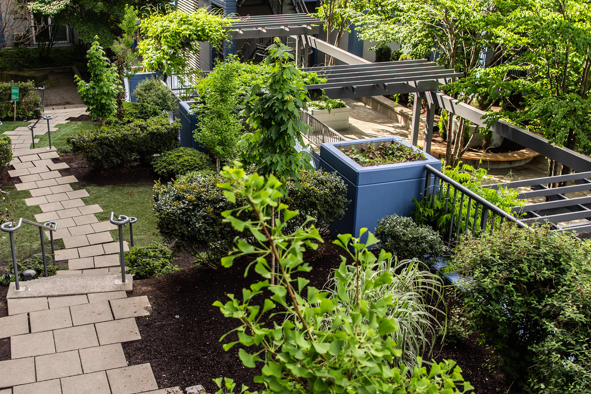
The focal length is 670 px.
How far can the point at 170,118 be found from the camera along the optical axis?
14608mm

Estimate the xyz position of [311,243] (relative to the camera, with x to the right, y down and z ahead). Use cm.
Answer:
(6, 19, 278)

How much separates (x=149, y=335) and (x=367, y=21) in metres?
10.9

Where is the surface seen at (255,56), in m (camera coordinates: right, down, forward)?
(-1.44, -4.94, 23.82)

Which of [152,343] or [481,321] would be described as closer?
[481,321]

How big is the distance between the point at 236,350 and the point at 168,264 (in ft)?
6.66

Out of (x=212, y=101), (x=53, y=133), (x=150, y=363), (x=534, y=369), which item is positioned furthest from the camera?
(x=53, y=133)

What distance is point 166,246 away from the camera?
9.11 m

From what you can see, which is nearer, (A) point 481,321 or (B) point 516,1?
(A) point 481,321

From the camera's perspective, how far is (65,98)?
19231 millimetres

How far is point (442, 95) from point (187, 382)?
28.0 feet

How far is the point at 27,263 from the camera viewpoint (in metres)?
9.44

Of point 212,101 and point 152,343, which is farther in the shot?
point 212,101

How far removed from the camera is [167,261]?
8762mm

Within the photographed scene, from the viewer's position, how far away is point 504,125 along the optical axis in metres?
11.5

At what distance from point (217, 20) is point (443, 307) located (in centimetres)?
947

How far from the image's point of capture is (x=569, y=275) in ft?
18.3

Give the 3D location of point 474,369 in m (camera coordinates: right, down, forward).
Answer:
(1.67, 1.63, 6.56)

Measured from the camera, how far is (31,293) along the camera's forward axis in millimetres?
7995

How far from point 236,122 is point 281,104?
3106 mm

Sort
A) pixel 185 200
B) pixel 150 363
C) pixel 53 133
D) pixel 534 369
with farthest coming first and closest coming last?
pixel 53 133, pixel 185 200, pixel 150 363, pixel 534 369

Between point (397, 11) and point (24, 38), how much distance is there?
45.7 ft

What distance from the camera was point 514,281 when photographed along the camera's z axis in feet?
18.6
